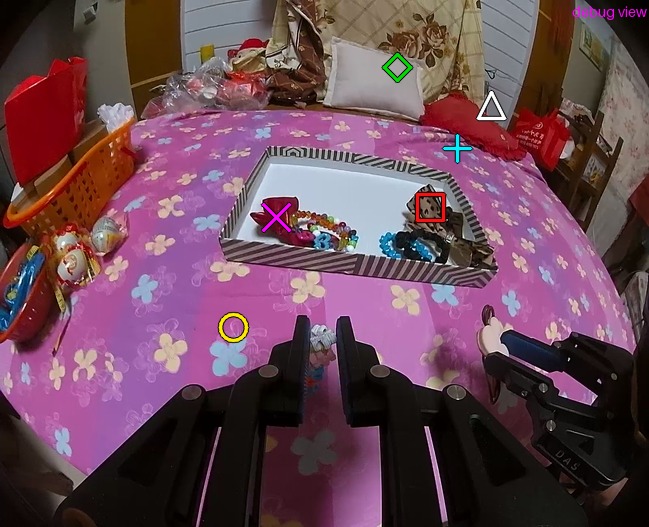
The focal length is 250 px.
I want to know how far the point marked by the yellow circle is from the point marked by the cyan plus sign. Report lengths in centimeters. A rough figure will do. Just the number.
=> 73
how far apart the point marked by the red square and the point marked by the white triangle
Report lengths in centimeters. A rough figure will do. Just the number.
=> 131
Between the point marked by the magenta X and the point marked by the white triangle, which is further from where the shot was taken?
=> point marked by the white triangle
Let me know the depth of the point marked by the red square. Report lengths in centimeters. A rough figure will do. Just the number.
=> 31
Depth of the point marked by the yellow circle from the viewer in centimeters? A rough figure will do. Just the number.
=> 23
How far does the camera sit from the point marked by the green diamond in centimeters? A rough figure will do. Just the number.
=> 77
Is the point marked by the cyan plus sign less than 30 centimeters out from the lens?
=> No.
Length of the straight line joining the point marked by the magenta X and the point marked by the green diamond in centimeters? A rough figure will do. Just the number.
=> 98
